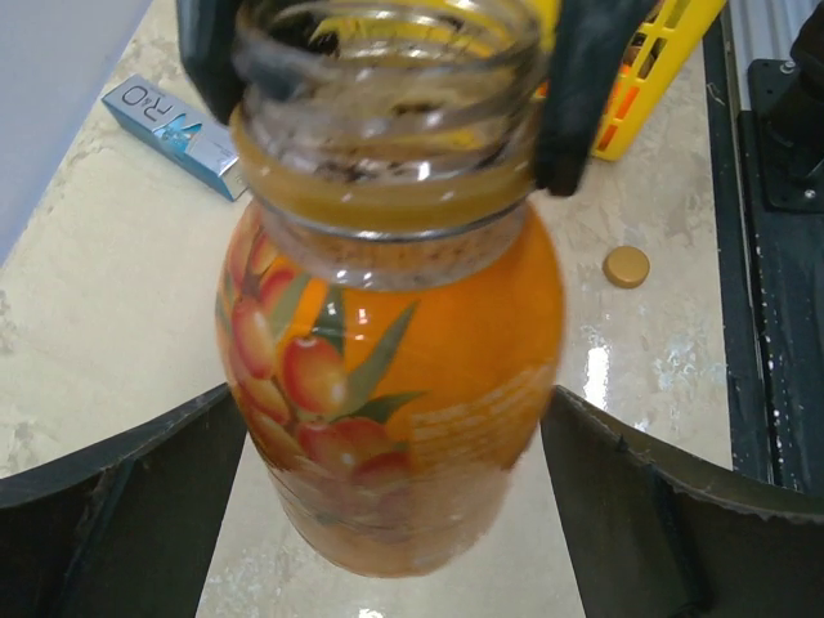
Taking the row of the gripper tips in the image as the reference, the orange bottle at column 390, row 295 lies above it.
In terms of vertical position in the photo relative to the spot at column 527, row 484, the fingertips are further up.
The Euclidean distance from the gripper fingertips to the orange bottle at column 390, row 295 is 4 in.
